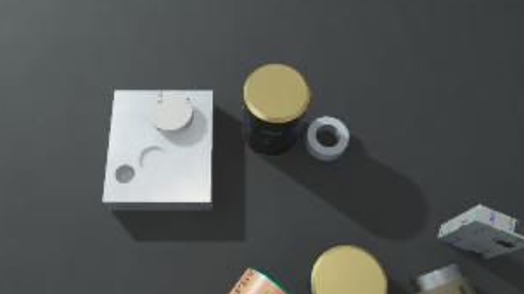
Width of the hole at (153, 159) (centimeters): 3
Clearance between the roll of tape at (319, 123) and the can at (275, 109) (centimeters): 1
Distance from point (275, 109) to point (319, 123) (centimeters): 11
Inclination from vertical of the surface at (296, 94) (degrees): 89
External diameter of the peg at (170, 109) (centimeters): 5
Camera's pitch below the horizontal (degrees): 68
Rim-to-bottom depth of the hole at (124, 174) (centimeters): 2
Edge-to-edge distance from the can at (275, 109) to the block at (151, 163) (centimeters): 4
